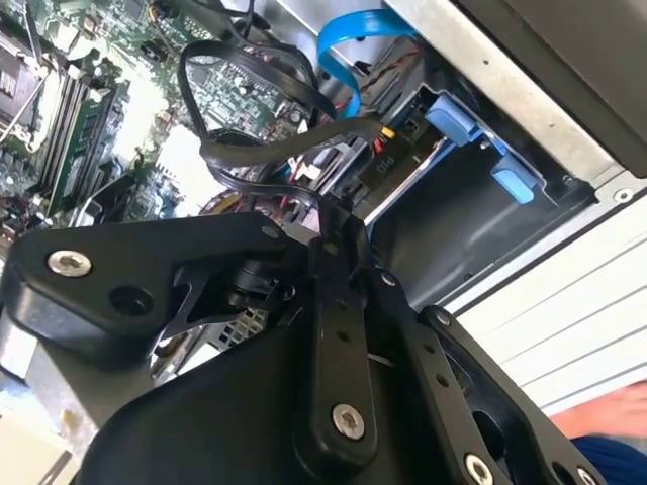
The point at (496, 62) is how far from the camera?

4.4 in

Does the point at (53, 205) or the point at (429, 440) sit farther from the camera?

The point at (53, 205)

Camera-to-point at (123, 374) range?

2.8 in

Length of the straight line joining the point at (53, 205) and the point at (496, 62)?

15.0 in

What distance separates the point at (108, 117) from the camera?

12.7 in

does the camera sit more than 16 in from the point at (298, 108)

No

